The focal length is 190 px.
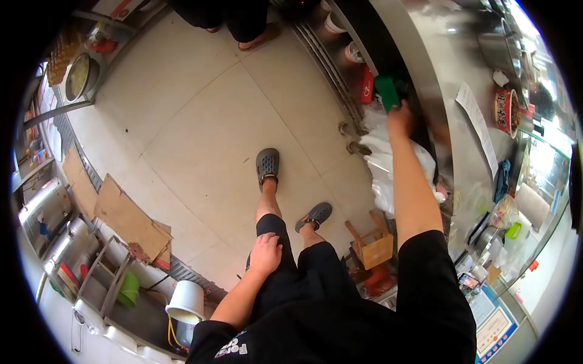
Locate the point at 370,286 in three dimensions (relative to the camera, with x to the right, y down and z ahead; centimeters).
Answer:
(62.1, 84.2, 134.5)

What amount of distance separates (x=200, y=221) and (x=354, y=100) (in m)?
1.131

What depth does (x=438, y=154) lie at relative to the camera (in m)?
0.320

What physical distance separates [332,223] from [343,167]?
1.326 feet

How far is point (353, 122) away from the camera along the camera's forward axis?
2.655 feet

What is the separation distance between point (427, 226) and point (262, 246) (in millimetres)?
424

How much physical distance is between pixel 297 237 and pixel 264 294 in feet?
2.530

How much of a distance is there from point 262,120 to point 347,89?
44.8 cm

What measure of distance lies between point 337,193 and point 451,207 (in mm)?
827

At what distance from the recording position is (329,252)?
2.484 ft

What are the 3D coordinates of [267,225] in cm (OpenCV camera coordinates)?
(-11.2, 14.7, 69.8)

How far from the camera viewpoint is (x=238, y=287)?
40.1 cm

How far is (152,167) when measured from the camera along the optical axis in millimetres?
862

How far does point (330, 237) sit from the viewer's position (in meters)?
1.324

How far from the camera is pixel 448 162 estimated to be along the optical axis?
0.300 m

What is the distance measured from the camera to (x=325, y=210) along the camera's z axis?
1168mm

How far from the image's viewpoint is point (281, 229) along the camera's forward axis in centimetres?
69.8

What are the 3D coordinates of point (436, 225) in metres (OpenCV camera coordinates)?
(0.249, 0.069, 0.263)

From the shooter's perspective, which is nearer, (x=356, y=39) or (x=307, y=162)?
(x=356, y=39)
